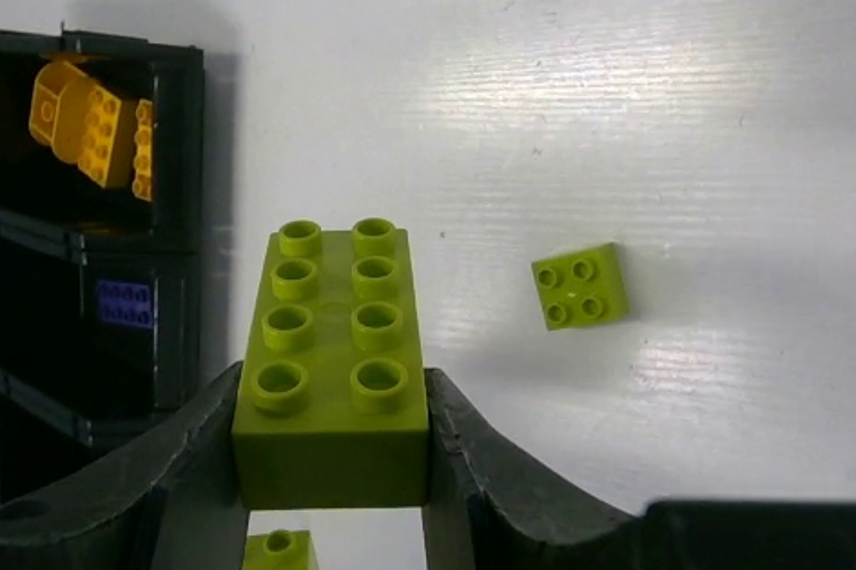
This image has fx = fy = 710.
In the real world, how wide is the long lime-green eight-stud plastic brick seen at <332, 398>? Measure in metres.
Best guess: 0.032 m.

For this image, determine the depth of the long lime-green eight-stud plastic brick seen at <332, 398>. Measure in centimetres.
About 12.3 cm.

